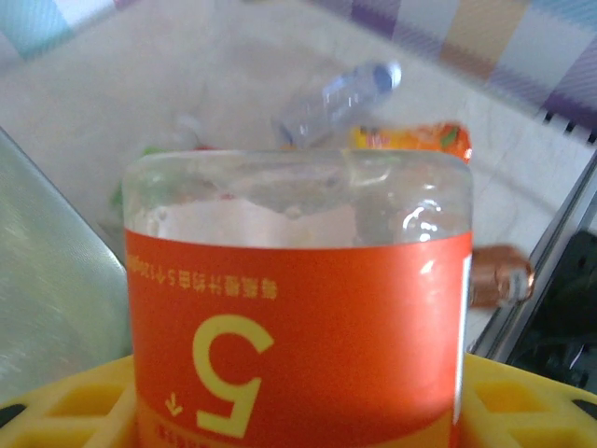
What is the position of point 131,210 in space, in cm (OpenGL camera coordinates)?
(-2.7, 0.2, -6.1)

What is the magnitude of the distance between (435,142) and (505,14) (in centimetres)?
26.9

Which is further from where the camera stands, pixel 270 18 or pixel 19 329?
pixel 270 18

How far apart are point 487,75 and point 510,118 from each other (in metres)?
0.129

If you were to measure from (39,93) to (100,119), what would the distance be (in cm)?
11.3

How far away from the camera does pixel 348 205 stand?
0.173 ft

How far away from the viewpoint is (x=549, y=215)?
410mm

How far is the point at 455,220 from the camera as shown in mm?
58

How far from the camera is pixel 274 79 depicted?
51.7 centimetres

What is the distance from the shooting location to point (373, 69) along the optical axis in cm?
46.2

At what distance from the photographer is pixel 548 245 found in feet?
1.282

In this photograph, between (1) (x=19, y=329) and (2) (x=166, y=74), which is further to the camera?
(2) (x=166, y=74)

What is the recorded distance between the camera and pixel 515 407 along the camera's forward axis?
0.064 meters

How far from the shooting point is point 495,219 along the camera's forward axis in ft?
1.336

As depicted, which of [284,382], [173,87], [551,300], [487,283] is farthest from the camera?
[173,87]

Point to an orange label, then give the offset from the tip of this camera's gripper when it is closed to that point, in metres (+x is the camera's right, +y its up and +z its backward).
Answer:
[298,309], offset (0.000, 0.024, 0.043)

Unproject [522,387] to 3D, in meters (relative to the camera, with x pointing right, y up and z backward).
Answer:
(0.042, -0.030, -0.066)

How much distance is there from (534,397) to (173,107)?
514 millimetres
